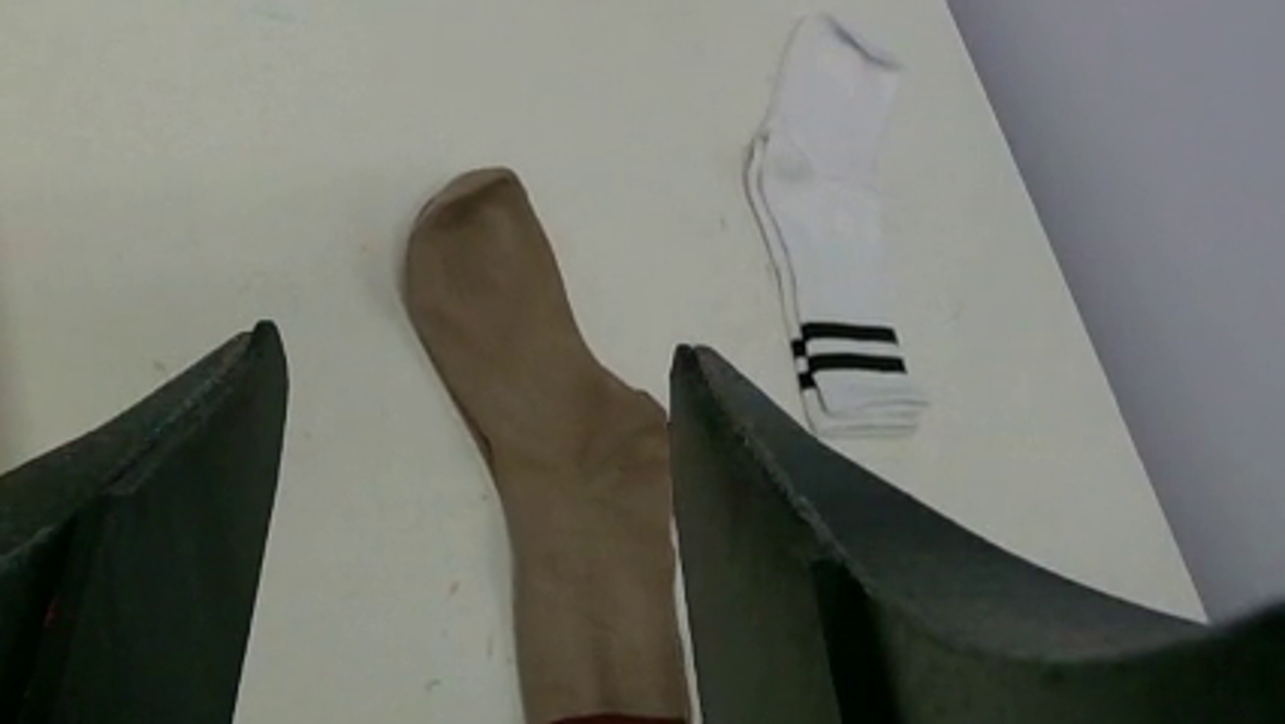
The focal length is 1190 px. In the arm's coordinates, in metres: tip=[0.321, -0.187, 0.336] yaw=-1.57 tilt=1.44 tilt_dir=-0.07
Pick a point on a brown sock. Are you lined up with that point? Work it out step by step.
Brown sock: pixel (571, 441)
Where the gripper would land, going straight down: (21, 698)
Error right in the image ≈ 0.209 m
Error up in the image ≈ 0.129 m
Image right, in the arm's axes = (cos(yaw), sin(yaw)) = (cos(-1.57), sin(-1.57)) = (0.001, -1.000)
Image up, in the arm's axes = (-sin(yaw), cos(yaw)) = (1.000, 0.001)
Move = error right * image right + error up * image up = 0.209 * (0.001, -1.000) + 0.129 * (1.000, 0.001) = (0.129, -0.209) m
New position = tip + move = (0.321, -0.187) + (0.129, -0.209) = (0.450, -0.396) m
Distance to move = sqrt(0.129^2 + (-0.209)^2) = 0.246 m
Lined up (within 0.02 m)? 0.246 >= 0.02, so no
